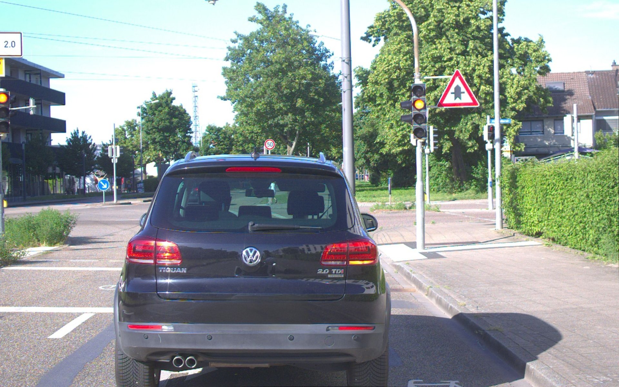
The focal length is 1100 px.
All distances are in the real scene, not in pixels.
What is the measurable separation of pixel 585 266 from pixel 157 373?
415 inches

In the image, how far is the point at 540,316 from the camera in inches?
439

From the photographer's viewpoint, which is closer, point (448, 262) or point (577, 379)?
point (577, 379)

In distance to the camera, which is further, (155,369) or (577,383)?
(577,383)

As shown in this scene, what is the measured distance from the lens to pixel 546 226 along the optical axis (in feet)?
73.6

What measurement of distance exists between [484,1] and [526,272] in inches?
1505

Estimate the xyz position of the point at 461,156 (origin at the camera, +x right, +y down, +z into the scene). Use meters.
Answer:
(8.52, -1.82, 61.12)

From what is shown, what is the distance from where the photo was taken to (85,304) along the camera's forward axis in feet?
42.9

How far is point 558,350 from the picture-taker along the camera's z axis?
29.6ft

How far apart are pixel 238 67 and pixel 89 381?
217 feet

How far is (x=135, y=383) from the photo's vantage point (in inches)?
287

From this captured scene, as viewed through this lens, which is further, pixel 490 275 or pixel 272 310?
pixel 490 275

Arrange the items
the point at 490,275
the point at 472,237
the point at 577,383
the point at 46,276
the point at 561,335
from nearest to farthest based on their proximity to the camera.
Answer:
the point at 577,383
the point at 561,335
the point at 490,275
the point at 46,276
the point at 472,237

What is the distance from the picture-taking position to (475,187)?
54085 mm

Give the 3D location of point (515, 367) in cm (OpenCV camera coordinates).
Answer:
(171, 145, 908)

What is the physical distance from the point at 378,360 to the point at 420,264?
35.8ft

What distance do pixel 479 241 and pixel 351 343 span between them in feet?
57.1

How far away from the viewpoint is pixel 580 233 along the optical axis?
19464mm

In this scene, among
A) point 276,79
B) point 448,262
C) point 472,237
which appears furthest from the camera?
point 276,79

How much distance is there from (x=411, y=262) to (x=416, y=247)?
308cm

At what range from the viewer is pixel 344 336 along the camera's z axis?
688cm

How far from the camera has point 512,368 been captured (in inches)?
351

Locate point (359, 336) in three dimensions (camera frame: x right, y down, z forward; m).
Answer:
(0.33, 0.91, 6.87)
